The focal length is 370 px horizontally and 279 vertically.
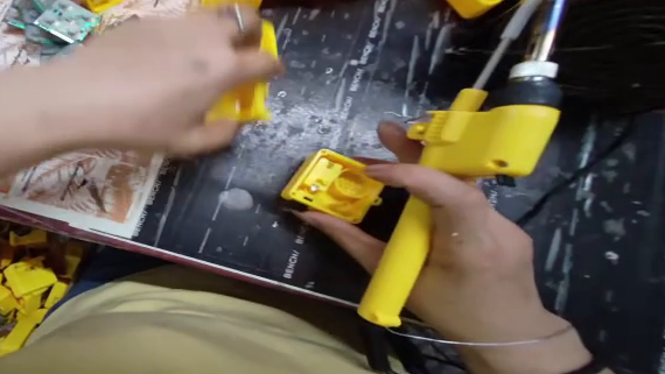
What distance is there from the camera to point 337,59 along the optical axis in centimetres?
28.8

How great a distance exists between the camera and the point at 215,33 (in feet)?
0.492

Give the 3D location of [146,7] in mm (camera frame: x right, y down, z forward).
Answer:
(-130, -184, 246)

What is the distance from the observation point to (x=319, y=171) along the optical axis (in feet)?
0.809

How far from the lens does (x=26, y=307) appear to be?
1.175 feet

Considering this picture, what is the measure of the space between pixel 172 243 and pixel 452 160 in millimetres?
162

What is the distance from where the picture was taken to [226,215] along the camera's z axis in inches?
9.72

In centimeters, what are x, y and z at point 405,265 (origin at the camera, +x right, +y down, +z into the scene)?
(2.9, 4.8, 21.7)

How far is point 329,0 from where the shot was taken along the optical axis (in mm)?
293

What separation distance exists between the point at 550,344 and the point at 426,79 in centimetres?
20.6

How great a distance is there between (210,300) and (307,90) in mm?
223

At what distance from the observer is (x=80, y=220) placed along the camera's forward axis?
0.213 metres

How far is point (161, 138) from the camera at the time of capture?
144 mm

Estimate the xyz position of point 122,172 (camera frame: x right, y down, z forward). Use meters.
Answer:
(-0.134, -0.010, 0.227)

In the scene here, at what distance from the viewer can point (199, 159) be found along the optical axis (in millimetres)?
247
